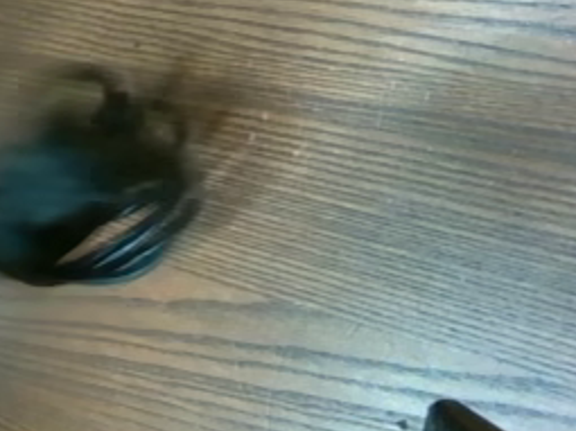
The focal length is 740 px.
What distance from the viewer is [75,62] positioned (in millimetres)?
334

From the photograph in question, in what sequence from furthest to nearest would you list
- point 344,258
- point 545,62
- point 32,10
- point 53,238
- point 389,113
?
point 53,238 → point 32,10 → point 344,258 → point 389,113 → point 545,62

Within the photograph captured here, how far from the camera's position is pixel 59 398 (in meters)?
0.390

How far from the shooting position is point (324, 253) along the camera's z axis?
1.019 ft

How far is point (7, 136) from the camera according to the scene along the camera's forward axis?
36.1 cm

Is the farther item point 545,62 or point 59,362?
point 59,362

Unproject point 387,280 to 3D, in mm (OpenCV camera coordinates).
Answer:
(37, 25, 303)

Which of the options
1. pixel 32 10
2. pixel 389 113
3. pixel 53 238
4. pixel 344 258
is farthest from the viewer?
pixel 53 238

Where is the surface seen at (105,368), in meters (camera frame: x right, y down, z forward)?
(-0.094, 0.079, 0.372)

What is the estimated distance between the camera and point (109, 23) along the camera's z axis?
1.055 feet

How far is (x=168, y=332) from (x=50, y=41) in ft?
0.497

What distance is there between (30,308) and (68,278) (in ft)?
0.114

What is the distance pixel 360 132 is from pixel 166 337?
0.139 meters

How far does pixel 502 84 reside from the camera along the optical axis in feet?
0.883

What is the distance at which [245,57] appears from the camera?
0.302m

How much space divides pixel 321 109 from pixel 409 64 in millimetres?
38

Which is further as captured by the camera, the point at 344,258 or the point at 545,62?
the point at 344,258

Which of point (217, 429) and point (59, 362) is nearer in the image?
point (217, 429)

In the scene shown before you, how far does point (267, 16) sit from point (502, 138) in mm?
100

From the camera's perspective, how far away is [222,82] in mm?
308

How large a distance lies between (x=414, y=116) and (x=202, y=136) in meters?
0.091

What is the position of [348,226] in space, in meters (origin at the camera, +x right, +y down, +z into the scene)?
(0.023, 0.004, 0.303)

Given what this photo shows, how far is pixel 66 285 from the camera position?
1.212 ft
